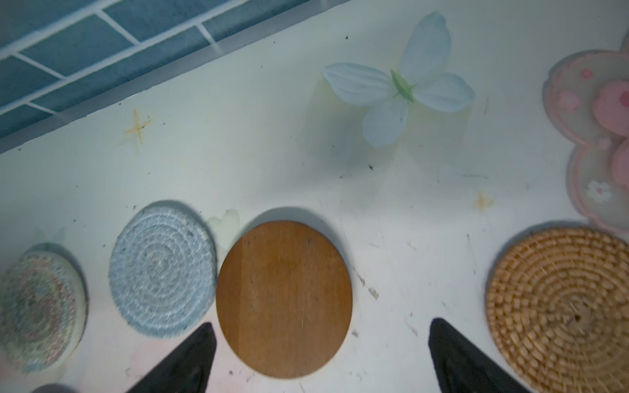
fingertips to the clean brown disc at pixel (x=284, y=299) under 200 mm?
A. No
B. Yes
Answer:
B
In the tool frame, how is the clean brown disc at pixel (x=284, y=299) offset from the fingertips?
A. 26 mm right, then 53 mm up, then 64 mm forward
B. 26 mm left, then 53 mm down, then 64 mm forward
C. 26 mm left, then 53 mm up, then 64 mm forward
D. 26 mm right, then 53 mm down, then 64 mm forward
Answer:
B
